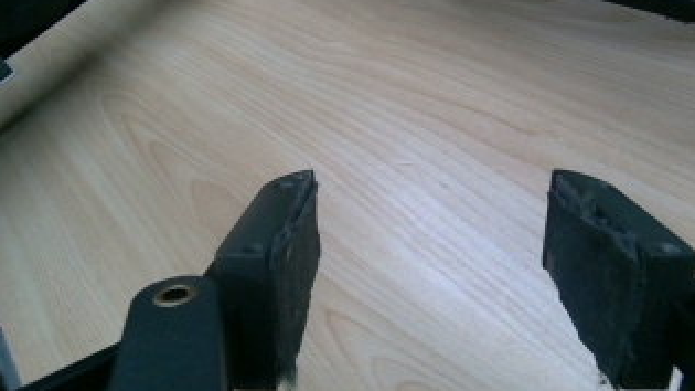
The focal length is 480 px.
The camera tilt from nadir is 39 deg.
